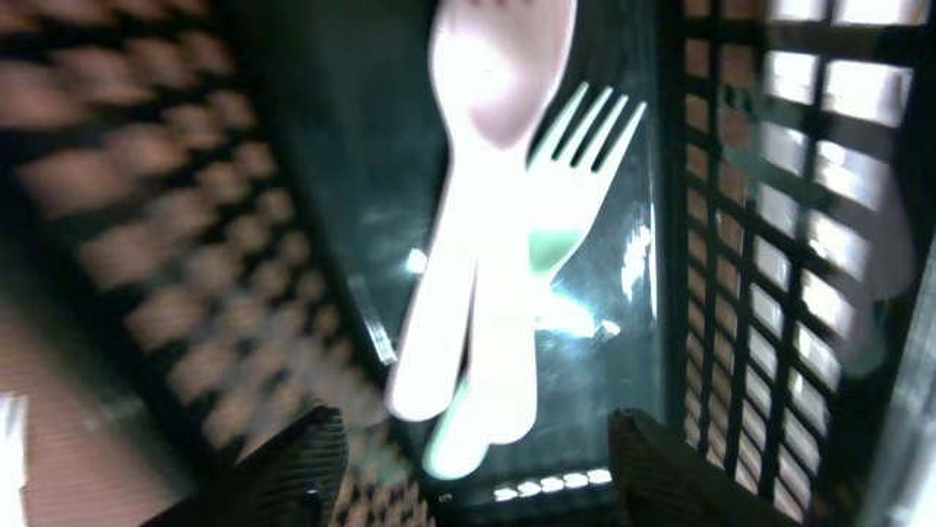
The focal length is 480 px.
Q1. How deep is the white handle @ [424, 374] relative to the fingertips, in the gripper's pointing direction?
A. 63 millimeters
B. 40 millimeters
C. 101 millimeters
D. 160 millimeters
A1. A. 63 millimeters

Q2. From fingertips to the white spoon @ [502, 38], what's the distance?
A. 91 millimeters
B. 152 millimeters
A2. A. 91 millimeters

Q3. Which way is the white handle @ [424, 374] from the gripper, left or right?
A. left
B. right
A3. A. left

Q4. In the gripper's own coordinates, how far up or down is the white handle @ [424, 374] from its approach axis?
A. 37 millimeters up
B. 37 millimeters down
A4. B. 37 millimeters down

